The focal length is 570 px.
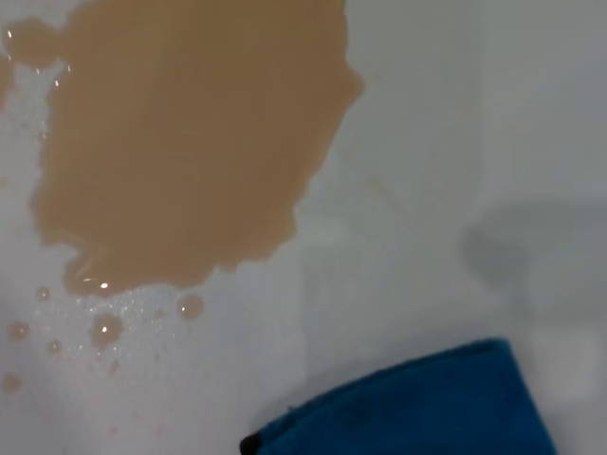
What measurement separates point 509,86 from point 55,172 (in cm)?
19.5

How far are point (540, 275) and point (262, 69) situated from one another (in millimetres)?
148

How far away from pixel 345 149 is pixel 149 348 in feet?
0.391

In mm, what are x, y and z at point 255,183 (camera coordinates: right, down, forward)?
(-23, -19, 246)

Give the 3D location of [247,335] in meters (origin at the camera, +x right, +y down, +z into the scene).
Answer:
(-0.027, 0.045, 0.246)

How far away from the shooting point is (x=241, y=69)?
247mm

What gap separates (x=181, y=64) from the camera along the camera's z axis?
0.805ft

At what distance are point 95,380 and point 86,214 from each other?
0.231ft

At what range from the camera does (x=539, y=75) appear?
24.6 cm

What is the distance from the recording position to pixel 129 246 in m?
0.244

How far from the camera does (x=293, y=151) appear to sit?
0.807 ft

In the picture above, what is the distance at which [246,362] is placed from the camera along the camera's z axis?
0.246 metres

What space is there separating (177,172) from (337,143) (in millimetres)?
69

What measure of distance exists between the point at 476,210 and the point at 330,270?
2.65 inches

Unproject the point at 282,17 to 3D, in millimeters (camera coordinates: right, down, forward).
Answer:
(-12, -90, 246)

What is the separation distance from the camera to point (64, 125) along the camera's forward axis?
0.244 meters

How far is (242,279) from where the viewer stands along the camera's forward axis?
24.5 centimetres

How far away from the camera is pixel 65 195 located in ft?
0.797
